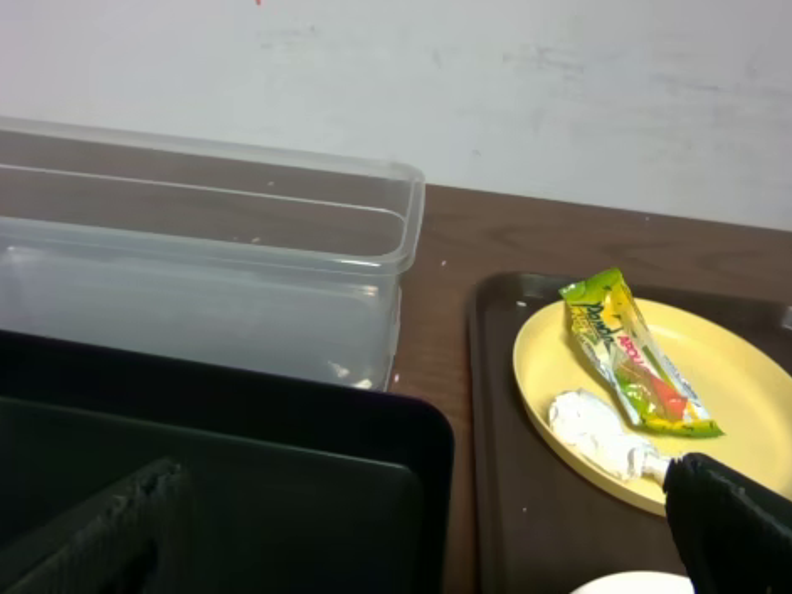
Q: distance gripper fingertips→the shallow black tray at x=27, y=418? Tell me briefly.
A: 283 mm, roughly.
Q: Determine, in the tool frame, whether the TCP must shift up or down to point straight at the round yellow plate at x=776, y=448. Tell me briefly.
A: It's down.
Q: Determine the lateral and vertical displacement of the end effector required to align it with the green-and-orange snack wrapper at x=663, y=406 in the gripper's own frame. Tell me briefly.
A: Shift 141 mm to the right and 131 mm down.
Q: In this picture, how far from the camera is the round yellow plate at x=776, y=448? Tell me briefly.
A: Close to 319 mm.
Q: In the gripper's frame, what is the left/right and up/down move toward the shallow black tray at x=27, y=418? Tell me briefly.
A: Go 209 mm to the left and 112 mm down.
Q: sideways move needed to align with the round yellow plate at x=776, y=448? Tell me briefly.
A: Estimate: 206 mm to the right.
